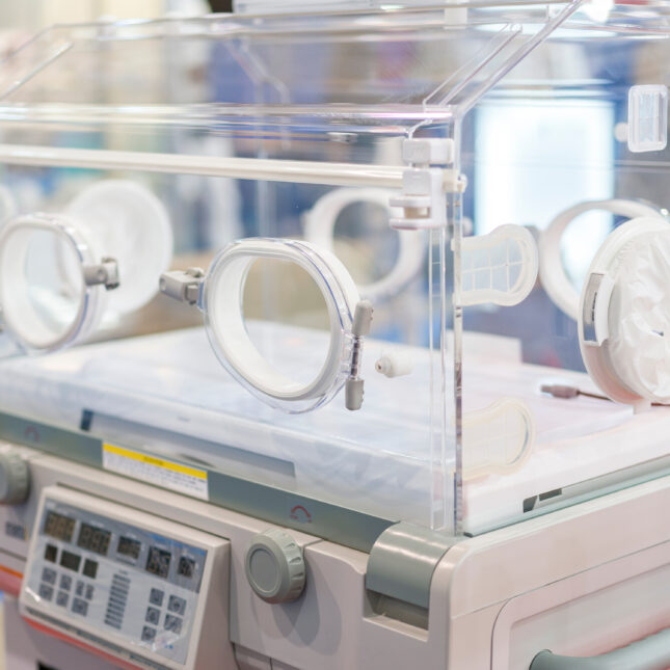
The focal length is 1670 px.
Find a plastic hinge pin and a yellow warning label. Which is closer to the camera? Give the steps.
Plastic hinge pin: pixel (357, 354), depth: about 164.9 cm
Yellow warning label: pixel (156, 471), depth: about 189.2 cm
Compare the depths: 164.9 < 189.2
Answer: plastic hinge pin
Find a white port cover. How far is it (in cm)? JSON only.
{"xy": [240, 340], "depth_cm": 182.5}
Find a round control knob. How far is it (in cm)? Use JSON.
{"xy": [275, 566], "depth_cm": 166.1}
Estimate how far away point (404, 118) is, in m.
1.603
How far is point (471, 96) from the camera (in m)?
1.581
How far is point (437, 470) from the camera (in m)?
1.622
